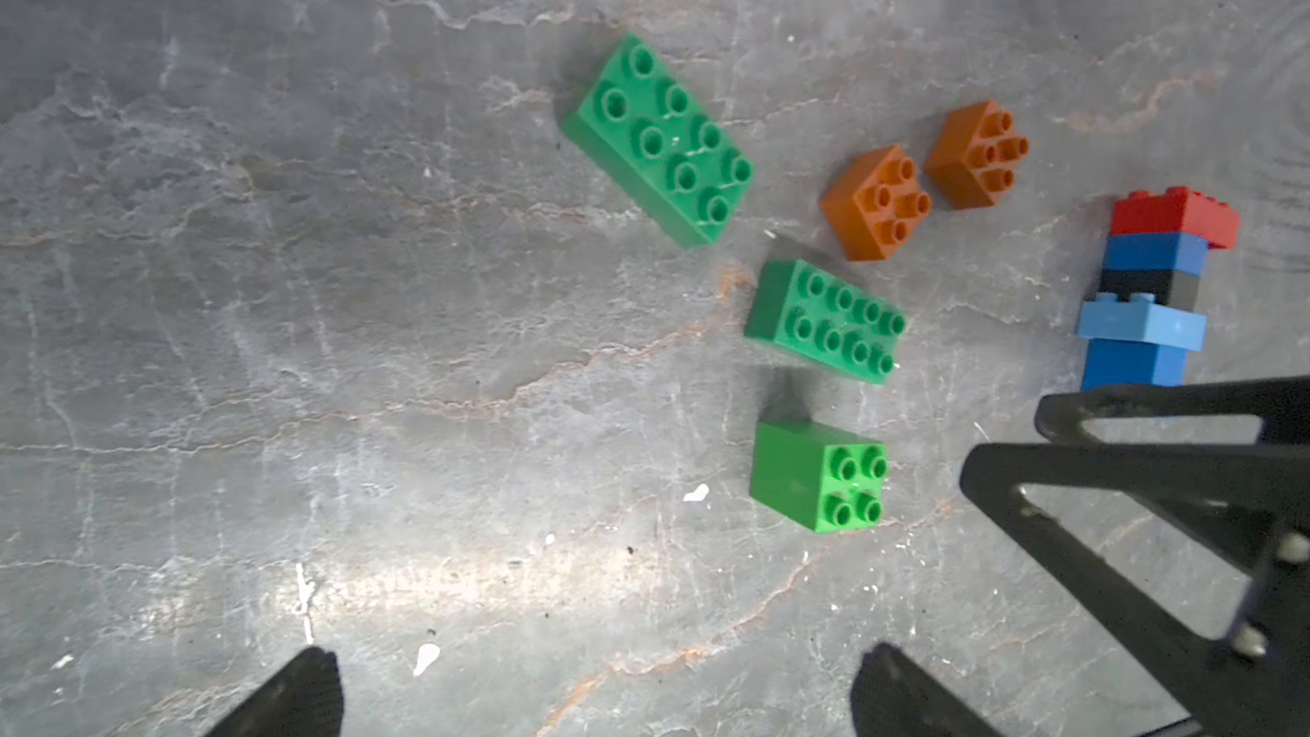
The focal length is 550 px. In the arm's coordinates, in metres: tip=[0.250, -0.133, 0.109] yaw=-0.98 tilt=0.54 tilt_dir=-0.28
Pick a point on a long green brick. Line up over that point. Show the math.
Long green brick: pixel (639, 123)
Spot straight below the gripper: (469, 479)
Gap right in the image ≈ 0.054 m
Gap up in the image ≈ 0.109 m
Image right, in the arm's axes = (cos(yaw), sin(yaw)) = (cos(-0.98), sin(-0.98)) = (0.557, -0.830)
Image up, in the arm's axes = (-sin(yaw), cos(yaw)) = (0.830, 0.557)
Move = gap right × image right + gap up × image up = 0.054 × (0.557, -0.830) + 0.109 × (0.830, 0.557) = (0.121, 0.016) m
Target = tip + move = (0.250, -0.133) + (0.121, 0.016) = (0.371, -0.117) m
Distance to move = √(0.121² + 0.016²) = 0.122 m
Lined up before moving (within 0.02 m)? 0.122 ≥ 0.02, so no
